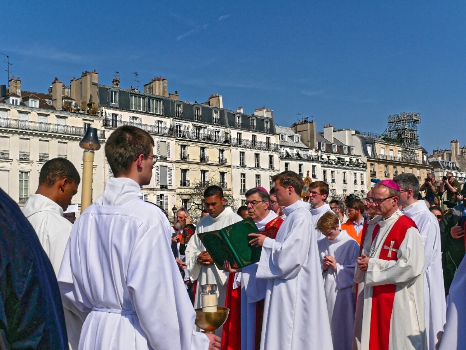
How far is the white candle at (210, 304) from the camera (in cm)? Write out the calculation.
Endpoints: (209, 293), (209, 312)
True size ≈ 11.4 cm
Size in pixels = 312 - 293 = 19 px
Focal length ≈ 510 px
Distance = focal length × true size / size in pixels = 510 × 11.4 / 19 = 306.0 cm
